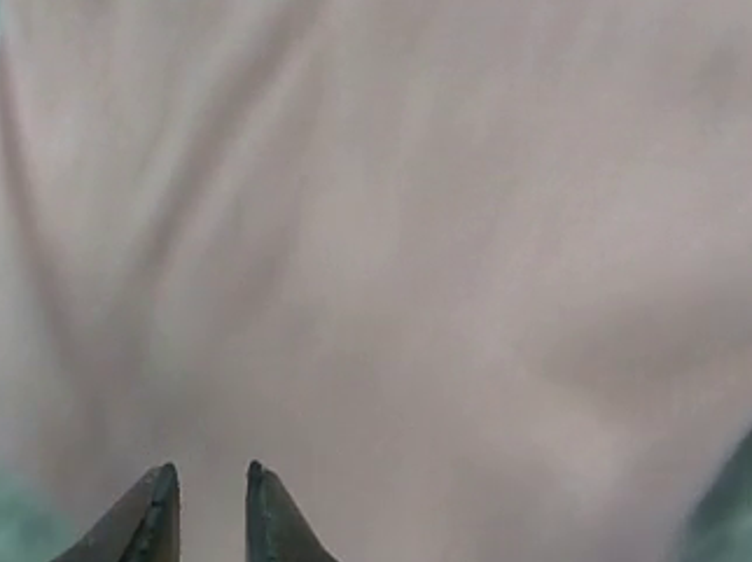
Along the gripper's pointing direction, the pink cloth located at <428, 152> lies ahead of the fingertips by 96 millimeters.
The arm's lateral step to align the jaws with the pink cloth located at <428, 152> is 48 millimeters to the right.
